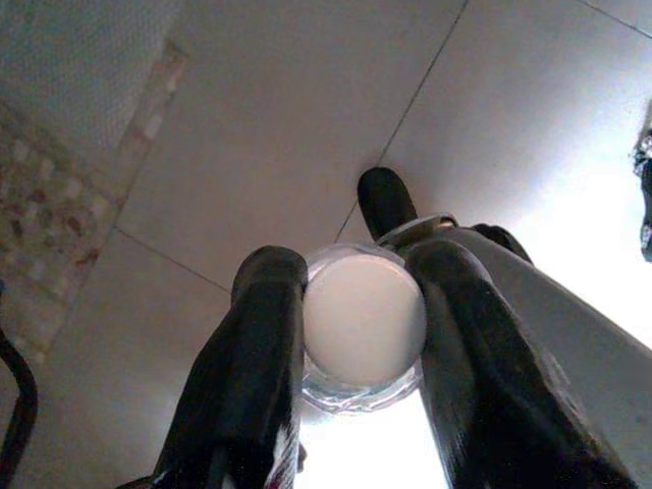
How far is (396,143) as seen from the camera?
1.871ft

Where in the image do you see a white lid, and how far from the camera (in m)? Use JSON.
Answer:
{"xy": [365, 316], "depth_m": 0.085}

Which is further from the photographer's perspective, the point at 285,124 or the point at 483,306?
the point at 285,124

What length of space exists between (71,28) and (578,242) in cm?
78.6

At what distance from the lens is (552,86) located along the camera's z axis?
0.531 m

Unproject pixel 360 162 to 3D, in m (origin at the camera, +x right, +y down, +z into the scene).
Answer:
(0.046, -0.115, 0.582)

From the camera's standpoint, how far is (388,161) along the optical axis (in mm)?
577

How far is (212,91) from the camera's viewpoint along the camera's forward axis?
0.588 m

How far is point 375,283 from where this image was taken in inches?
3.37

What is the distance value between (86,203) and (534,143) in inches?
26.61

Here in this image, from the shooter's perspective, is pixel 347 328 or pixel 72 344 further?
pixel 72 344

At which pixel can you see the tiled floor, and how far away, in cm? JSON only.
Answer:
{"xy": [255, 121], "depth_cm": 58.8}

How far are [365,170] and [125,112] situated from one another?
36.7cm

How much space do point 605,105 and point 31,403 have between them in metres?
0.903

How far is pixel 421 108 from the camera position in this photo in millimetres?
556

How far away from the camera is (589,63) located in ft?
1.707

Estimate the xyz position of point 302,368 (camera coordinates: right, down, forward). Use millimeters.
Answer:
(-5, 23, 78)

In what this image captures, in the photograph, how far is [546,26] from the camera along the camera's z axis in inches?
20.34
